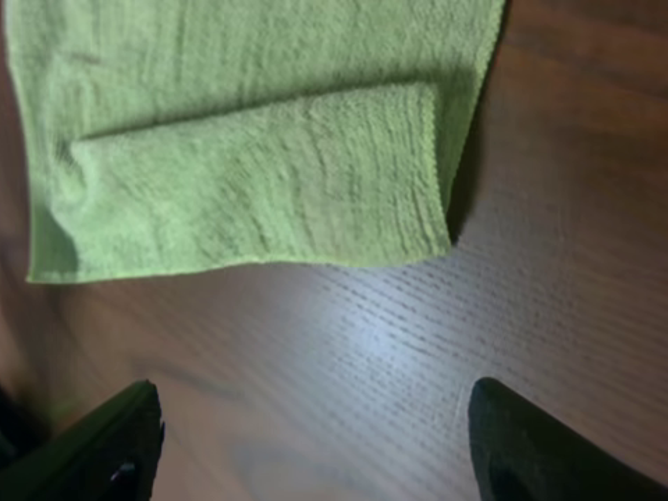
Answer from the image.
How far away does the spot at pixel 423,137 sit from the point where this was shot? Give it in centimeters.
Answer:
around 16.1 cm
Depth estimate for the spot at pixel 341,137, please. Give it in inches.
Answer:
around 6.8 in
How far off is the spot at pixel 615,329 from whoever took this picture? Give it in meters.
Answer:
around 0.156 m
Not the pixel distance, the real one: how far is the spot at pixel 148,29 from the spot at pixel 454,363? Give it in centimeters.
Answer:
around 22.8 cm
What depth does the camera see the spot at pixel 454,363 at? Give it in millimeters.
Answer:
around 187 mm
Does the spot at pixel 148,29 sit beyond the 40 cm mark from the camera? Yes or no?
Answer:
no
